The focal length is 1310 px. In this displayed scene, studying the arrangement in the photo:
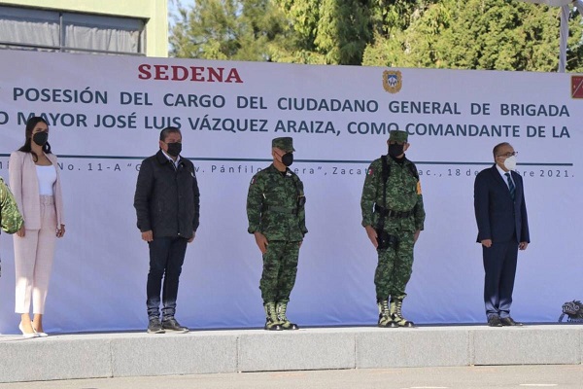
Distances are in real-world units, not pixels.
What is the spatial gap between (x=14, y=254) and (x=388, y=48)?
22102 millimetres

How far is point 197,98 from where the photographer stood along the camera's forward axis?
11.3 metres

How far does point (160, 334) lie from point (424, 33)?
2268 cm

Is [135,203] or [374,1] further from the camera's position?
[374,1]

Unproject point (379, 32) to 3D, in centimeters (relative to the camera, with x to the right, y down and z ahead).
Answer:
(226, -415, 3359)

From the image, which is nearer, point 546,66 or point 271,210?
point 271,210

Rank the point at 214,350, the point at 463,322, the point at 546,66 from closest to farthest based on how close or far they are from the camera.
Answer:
the point at 214,350, the point at 463,322, the point at 546,66

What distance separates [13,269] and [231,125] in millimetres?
2236

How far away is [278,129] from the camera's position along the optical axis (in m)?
11.5

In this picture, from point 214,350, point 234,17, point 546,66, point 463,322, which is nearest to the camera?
point 214,350

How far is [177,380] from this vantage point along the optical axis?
980 centimetres

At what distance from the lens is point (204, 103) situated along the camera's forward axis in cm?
1130

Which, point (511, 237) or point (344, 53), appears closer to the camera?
point (511, 237)

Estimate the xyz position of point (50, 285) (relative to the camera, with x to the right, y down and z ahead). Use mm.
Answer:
(-2014, 758, 10922)

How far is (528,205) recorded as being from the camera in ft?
40.1

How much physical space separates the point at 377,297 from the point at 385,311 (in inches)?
6.1

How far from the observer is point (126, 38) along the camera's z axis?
70.8ft

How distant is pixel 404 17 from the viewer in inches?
1337

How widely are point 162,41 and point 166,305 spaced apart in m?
11.6

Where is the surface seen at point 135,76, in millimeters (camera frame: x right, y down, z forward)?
(-1322, -1001, 11102)

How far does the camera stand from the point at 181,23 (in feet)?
161

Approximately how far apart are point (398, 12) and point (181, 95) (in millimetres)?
23189

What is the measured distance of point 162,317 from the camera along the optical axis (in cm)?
1066
